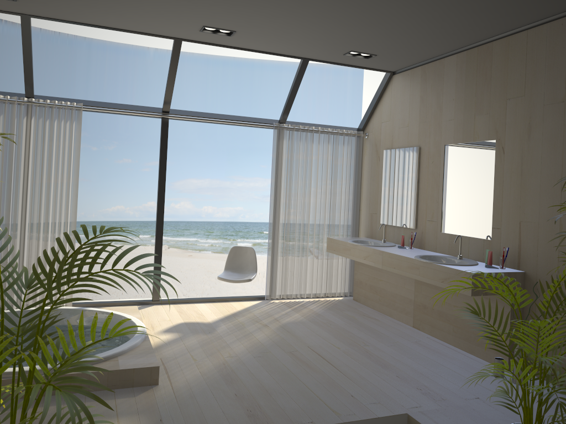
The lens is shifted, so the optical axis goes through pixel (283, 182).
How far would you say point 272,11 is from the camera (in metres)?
3.92

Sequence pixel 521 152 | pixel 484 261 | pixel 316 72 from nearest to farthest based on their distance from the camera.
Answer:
pixel 521 152 < pixel 484 261 < pixel 316 72

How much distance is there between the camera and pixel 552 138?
3.70 meters

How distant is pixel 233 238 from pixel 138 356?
1257cm

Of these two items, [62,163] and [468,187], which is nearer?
[468,187]

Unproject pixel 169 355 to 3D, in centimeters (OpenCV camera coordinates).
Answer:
(-88, 134, 380)

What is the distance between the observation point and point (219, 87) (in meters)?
15.9

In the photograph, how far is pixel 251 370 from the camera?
3577 mm

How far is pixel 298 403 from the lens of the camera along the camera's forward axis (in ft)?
10.0

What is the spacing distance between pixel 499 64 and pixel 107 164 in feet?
42.1

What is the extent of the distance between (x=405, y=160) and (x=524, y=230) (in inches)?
67.1

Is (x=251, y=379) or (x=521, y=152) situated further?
(x=521, y=152)

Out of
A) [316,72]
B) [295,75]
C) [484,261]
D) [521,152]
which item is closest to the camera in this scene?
[521,152]

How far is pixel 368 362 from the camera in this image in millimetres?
3848

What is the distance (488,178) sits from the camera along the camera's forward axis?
14.0 feet

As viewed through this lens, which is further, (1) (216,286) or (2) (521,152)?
(1) (216,286)

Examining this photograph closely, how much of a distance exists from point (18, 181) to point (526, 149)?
4.60 meters

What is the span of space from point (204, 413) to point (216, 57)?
14.2 meters

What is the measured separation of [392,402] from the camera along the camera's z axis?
315cm

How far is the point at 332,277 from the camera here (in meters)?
6.00

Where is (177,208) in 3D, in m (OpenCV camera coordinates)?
(-3.36, 0.84, 15.55)

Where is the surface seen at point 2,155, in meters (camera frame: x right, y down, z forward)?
(-2.71, -0.26, 4.73)

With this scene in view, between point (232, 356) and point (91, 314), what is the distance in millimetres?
1469
